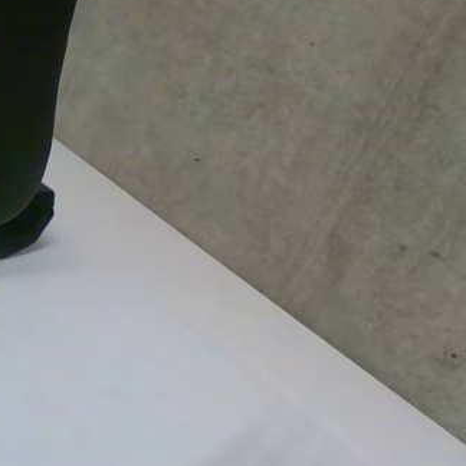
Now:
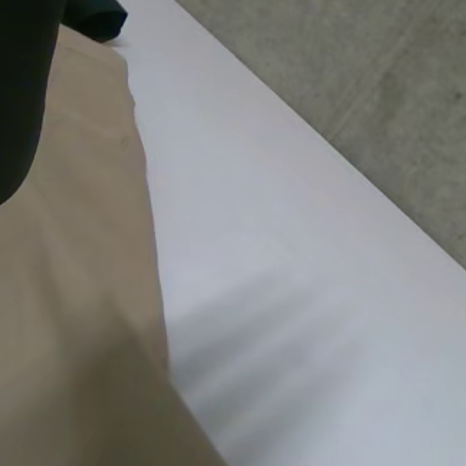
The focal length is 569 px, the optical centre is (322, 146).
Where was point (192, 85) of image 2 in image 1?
[138, 277]
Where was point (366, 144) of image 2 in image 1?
[320, 306]
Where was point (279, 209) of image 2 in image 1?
[245, 405]
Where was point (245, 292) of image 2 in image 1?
out of view
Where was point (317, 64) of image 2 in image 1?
[261, 230]
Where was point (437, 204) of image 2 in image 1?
[401, 360]
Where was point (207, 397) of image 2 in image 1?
out of view
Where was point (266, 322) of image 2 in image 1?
out of view
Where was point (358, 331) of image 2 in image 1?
out of view
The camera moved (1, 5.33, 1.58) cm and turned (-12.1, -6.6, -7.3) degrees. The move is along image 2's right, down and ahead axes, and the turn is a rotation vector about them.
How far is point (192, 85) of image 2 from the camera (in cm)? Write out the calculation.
In image 1: (138, 277)
Lens distortion: small
Corrected for the turn = (138, 277) rotated by (12.1, 6.6, 7.3) degrees = (204, 134)
Shift in y = 134 - 85 = 49 px
Pixels from centre = 134 - 146 = -12 px
Depth = (focal length * move down - pixels from centre * move ahead) / shift = (569 * 5.33 - (-12) * 1.58) / 49 = (3032.77 - (-18.96)) / 49 = 3051.73 / 49 = 62.3 cm
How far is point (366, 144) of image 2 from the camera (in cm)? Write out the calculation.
In image 1: (320, 306)
Lens distortion: small
Corrected for the turn = (320, 306) rotated by (12.1, 6.6, 7.3) degrees = (373, 185)
Shift in y = 185 - 144 = 41 px
Pixels from centre = 185 - 146 = 39 px
Depth = (focal length * move down - pixels from centre * move ahead) / shift = (569 * 5.33 - 39 * 1.58) / 41 = (3032.77 - 61.62) / 41 = 2971.15 / 41 = 72.5 cm
